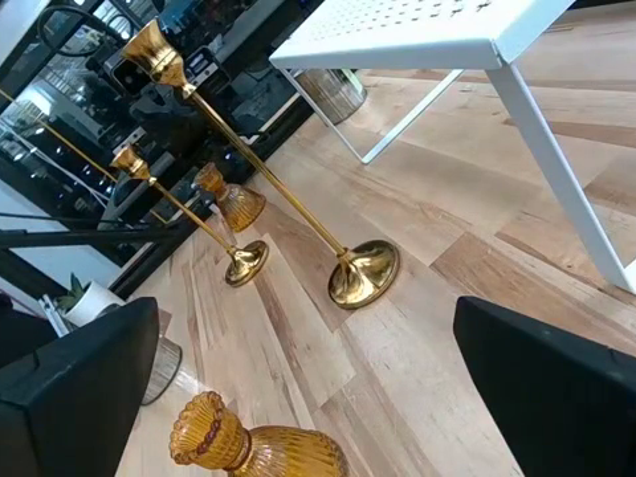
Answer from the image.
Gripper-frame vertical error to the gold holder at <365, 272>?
Move 92 mm down.
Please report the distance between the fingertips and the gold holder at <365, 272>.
That's about 248 mm.
